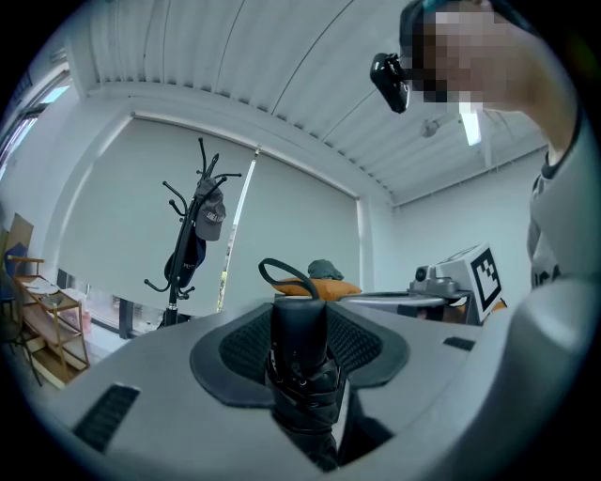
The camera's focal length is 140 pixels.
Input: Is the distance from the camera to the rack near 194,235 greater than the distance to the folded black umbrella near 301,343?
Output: yes
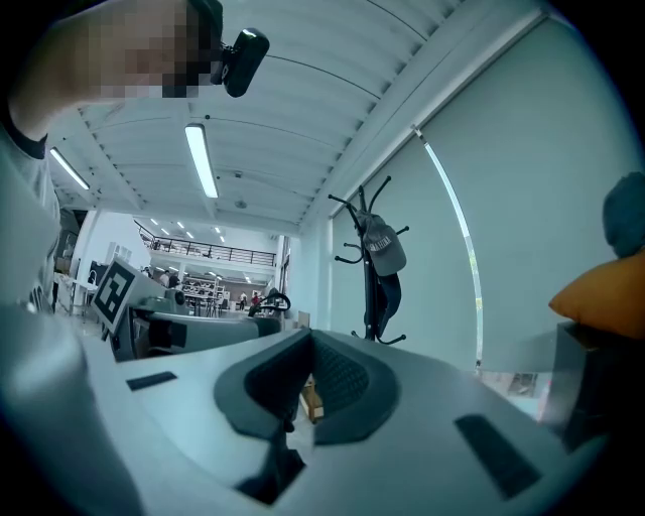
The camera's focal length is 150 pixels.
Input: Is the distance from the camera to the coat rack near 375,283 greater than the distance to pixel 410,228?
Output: no
